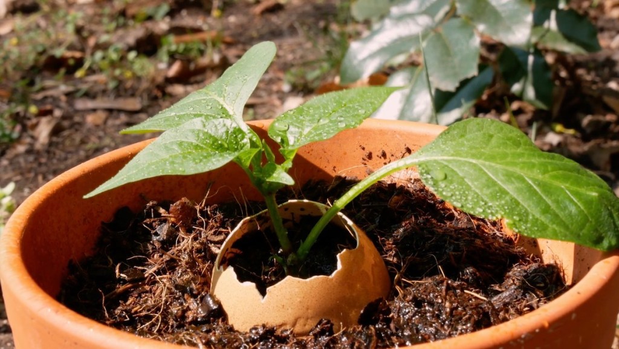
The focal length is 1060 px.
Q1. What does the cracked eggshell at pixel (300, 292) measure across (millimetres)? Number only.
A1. 45

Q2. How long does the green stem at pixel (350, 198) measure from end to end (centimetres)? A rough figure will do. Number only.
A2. 4

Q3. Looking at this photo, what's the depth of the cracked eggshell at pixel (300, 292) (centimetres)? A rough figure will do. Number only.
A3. 26

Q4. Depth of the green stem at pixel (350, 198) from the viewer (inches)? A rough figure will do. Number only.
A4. 10

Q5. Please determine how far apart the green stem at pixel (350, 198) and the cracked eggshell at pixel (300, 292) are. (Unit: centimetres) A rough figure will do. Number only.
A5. 3

